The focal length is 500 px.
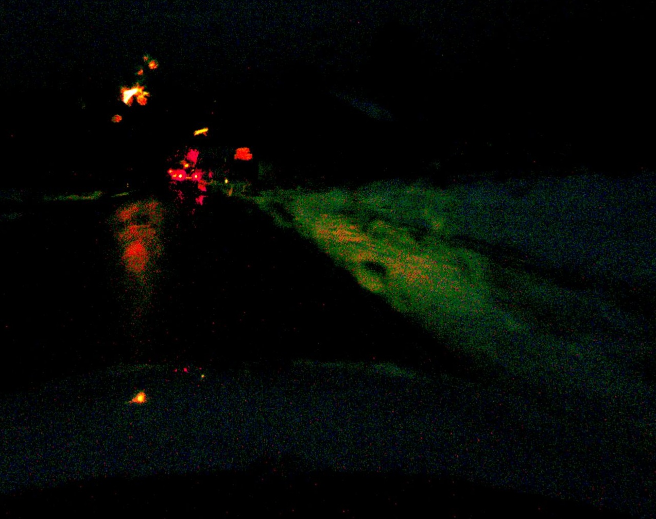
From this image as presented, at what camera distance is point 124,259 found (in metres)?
8.11

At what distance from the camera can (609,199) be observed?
15.1m

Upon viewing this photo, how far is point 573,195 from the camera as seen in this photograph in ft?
53.3

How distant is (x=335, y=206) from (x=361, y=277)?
36.6 ft

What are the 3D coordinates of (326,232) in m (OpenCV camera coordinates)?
(-0.08, -0.59, 11.26)

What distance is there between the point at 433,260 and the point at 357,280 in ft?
4.01

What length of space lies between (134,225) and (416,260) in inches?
335

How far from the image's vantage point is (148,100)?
159ft

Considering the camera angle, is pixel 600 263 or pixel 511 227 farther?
pixel 511 227

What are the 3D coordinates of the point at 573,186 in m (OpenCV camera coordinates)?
(8.06, -2.53, 18.22)

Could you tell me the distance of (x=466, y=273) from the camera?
6673mm

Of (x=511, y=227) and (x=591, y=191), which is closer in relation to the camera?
(x=511, y=227)

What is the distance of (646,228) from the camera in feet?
32.1

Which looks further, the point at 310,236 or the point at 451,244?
the point at 310,236

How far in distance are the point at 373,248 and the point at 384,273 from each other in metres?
1.83

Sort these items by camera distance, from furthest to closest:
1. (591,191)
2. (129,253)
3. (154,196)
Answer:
(154,196)
(591,191)
(129,253)

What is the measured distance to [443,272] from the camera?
6.91 meters

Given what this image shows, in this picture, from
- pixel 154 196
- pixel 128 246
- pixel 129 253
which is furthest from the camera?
pixel 154 196

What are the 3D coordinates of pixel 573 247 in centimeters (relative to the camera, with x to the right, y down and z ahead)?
(358, -24, 829)

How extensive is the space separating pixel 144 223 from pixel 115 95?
38519 millimetres

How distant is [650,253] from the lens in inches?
297

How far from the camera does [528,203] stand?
15197 millimetres

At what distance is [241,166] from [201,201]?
8.31 meters
